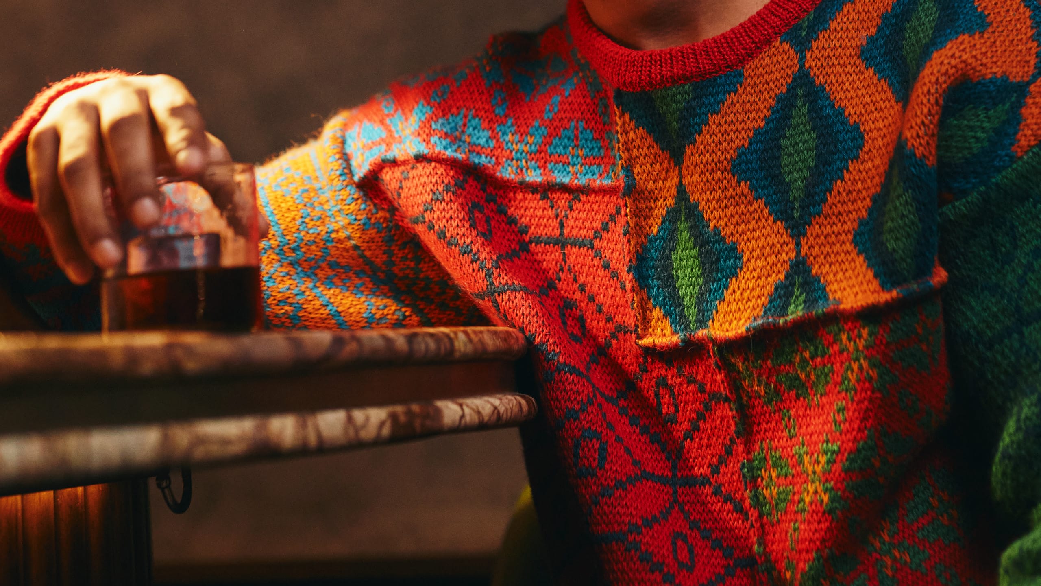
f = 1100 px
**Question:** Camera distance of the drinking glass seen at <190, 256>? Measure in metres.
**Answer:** 0.584 m

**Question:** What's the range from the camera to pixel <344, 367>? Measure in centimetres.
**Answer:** 50.0 cm

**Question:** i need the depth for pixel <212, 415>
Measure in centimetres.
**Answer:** 46.2 cm

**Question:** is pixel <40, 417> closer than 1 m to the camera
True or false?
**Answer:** true

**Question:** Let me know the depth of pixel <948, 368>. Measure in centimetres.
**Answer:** 72.9 cm

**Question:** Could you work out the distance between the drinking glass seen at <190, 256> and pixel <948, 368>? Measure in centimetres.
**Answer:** 48.5 cm

